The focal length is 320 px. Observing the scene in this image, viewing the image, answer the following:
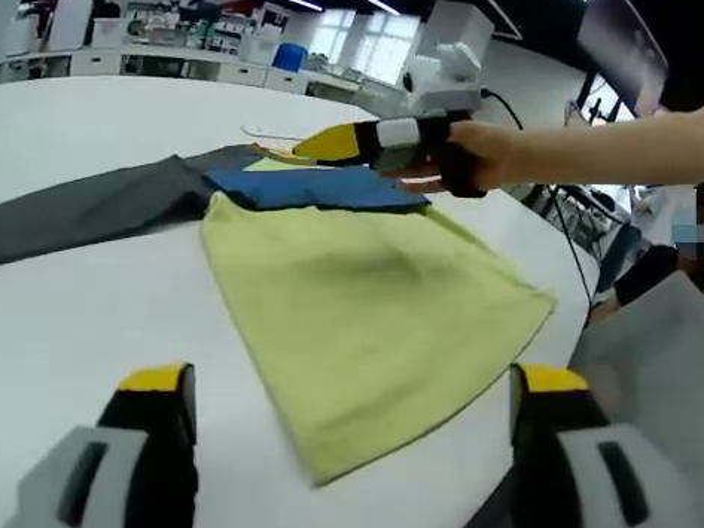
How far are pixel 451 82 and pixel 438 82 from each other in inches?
0.53

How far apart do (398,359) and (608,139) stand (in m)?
0.297

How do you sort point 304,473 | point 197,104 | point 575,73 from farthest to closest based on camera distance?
1. point 575,73
2. point 197,104
3. point 304,473

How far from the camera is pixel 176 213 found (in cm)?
25.6

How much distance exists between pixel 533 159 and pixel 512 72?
5.624 meters

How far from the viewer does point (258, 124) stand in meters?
0.577

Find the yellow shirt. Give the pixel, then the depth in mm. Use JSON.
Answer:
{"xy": [372, 311], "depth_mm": 248}

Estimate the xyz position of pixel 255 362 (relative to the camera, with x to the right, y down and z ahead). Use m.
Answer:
(-0.057, 0.059, 0.175)

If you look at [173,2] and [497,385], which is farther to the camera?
[173,2]

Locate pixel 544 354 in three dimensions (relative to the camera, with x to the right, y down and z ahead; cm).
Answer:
(19.9, 9.9, 27.3)

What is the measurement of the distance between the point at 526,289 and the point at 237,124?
572 mm

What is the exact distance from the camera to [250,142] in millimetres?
478

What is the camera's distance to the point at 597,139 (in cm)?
22.6

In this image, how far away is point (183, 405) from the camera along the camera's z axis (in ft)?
0.278

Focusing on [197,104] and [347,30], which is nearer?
[197,104]

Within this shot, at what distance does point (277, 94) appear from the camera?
97.2cm

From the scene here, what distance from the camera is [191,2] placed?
12.952 ft

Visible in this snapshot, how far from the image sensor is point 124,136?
0.345m

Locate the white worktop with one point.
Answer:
(37, 319)
